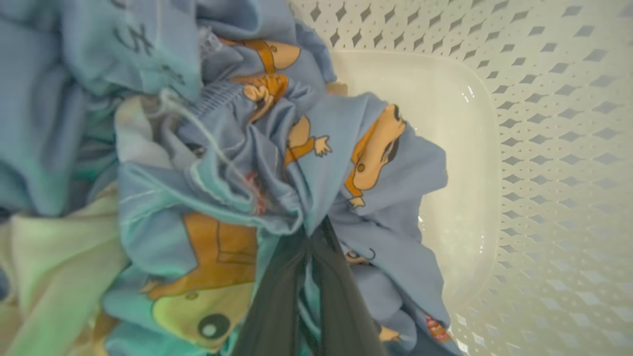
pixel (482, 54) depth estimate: 13.0 cm
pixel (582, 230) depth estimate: 11.2 cm
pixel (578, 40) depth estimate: 9.4 cm
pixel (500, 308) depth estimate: 14.1 cm
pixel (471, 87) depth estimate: 14.6 cm
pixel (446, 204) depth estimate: 16.7 cm
